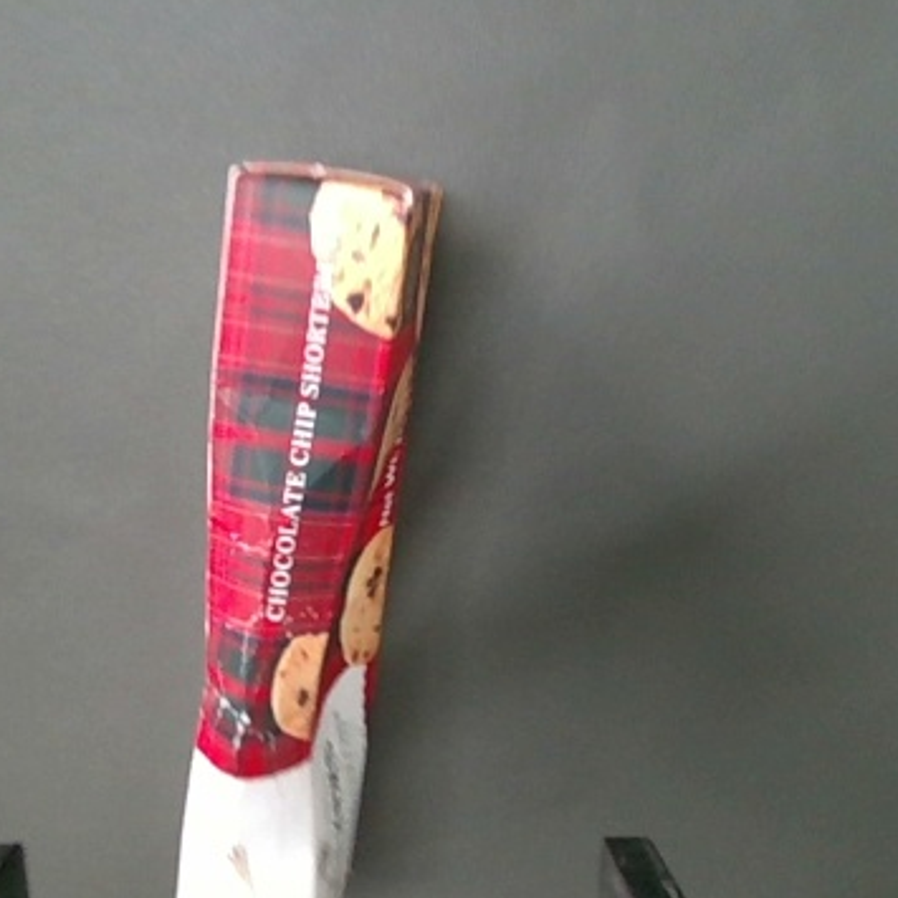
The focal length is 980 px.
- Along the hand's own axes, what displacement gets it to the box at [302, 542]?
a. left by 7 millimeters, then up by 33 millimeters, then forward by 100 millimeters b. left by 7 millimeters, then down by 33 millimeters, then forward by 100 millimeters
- a
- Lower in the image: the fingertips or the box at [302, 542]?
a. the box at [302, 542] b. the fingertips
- b
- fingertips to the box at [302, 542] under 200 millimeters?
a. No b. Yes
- b
